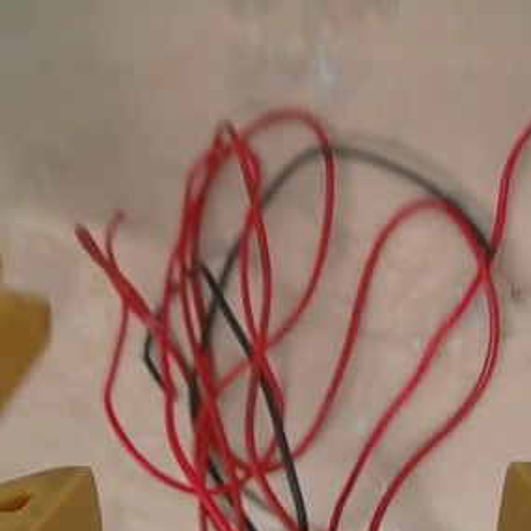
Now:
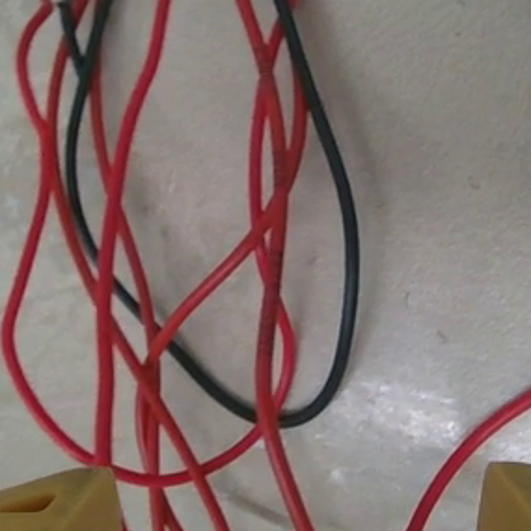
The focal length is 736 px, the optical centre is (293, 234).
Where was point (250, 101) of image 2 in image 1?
[169, 239]
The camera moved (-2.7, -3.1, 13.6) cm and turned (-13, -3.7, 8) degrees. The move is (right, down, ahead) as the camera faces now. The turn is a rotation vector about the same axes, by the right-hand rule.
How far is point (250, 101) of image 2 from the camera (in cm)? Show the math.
In image 1: (169, 239)
Lens distortion: small
Corrected for the turn = (169, 239) rotated by (13, 3.7, -8) degrees = (205, 85)
Parallax in x = 205 - 250 = -45 px
Pixels from centre = 205 - 293 = -88 px
Depth = (focal length × move right - pixels from centre × move ahead) / parallax = (736 × (-2.7) - (-88) × 13.6) / (-45) = (-1987.2 - (-1196.8)) / (-45) = -790.4 / (-45) = 17.6 cm
